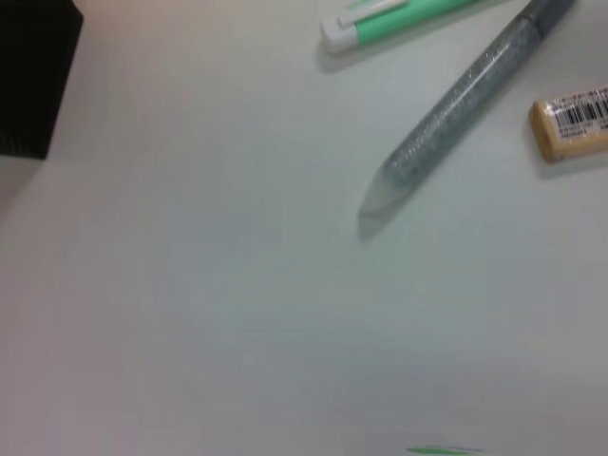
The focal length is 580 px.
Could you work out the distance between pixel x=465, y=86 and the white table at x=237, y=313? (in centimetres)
~12.3 cm
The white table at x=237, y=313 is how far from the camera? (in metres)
~0.221 m
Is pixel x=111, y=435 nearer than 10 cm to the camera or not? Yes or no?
No
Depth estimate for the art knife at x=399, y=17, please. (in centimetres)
~23.4 cm
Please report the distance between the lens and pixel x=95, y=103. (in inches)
~9.9 in
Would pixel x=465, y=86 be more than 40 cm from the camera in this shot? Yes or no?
No
